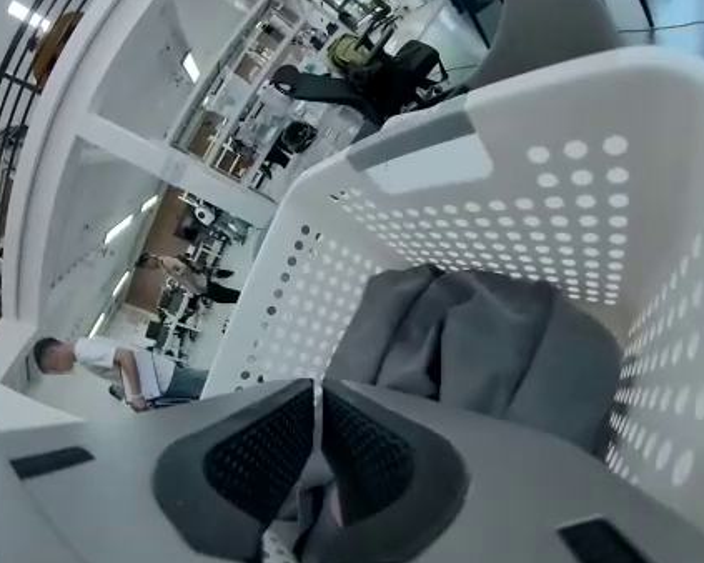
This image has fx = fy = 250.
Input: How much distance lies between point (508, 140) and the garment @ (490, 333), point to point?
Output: 131 mm
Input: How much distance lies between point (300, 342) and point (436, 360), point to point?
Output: 128 mm
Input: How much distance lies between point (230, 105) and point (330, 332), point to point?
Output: 2653 mm
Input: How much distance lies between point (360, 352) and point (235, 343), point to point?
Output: 114 mm
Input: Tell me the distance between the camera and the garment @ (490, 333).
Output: I'd estimate 173 mm.
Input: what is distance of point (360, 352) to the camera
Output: Close to 226 mm.
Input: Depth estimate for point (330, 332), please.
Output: Estimated at 260 mm.
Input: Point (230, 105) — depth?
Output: Depth: 1907 mm.
